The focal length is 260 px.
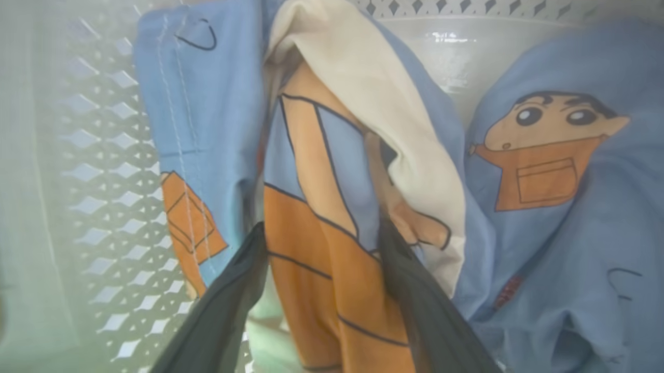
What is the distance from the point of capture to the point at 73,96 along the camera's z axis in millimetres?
99

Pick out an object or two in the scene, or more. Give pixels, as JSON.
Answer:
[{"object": "basket", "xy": [120, 207]}, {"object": "clothes", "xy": [544, 155]}]

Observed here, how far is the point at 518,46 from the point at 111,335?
23.3 centimetres

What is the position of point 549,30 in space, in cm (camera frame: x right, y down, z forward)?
(9.4, -6.6, 10.4)

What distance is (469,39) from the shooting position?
0.116 metres

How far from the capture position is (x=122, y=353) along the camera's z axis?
0.384 feet

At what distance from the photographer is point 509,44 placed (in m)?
0.115

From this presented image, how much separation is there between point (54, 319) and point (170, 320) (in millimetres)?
53

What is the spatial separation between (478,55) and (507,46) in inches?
0.48

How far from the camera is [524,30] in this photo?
0.107 meters

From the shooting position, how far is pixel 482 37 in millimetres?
114

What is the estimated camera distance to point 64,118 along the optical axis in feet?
0.321

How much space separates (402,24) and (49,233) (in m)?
0.173

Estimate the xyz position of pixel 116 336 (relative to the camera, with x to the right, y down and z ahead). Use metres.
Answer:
(-0.102, 0.073, 0.116)

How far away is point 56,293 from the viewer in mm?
97
